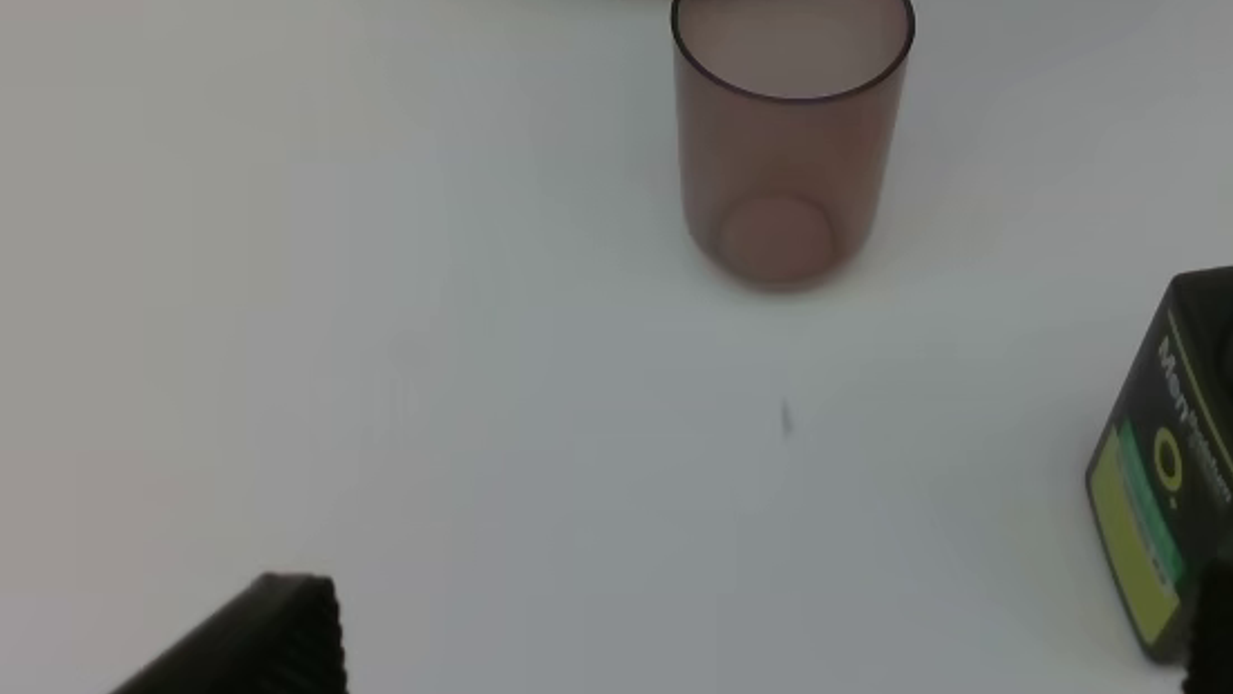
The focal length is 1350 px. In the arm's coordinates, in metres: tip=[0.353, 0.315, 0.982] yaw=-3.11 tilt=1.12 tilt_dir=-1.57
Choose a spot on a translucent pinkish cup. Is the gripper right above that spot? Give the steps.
Translucent pinkish cup: pixel (788, 104)
Going straight down, the gripper lands: below the picture
Error right in the picture ≈ 0.020 m
Error up in the picture ≈ 0.203 m
Picture right, in the arm's axes = (cos(yaw), sin(yaw)) = (cos(-3.11), sin(-3.11)) = (-1.000, -0.032)
Picture up, in the arm's axes = (-sin(yaw), cos(yaw)) = (0.032, -1.000)
Move = error right × picture right + error up × picture up = 0.020 × (-1.000, -0.032) + 0.203 × (0.032, -1.000) = (-0.014, -0.204) m
New position = tip + move = (0.353, 0.315) + (-0.014, -0.204) = (0.339, 0.111) m
Distance to move = √((-0.014)² + (-0.204)²) = 0.204 m
Lined up (within 0.02 m)? 0.204 ≥ 0.02, so no
